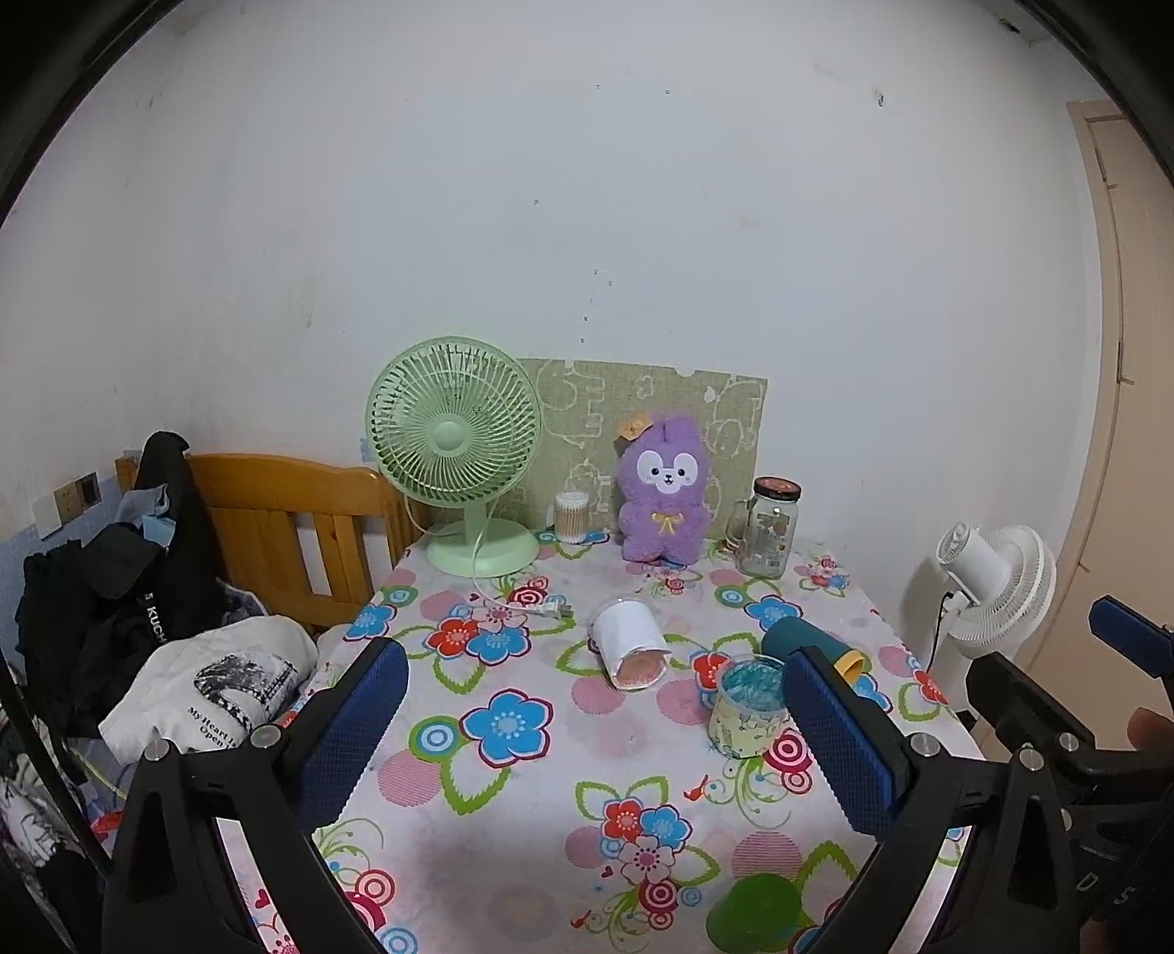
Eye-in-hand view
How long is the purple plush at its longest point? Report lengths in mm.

About 210 mm.

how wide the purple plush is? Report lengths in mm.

About 126 mm.

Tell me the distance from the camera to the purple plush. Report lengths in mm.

About 656 mm.

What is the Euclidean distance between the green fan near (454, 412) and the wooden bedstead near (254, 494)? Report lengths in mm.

About 562 mm.

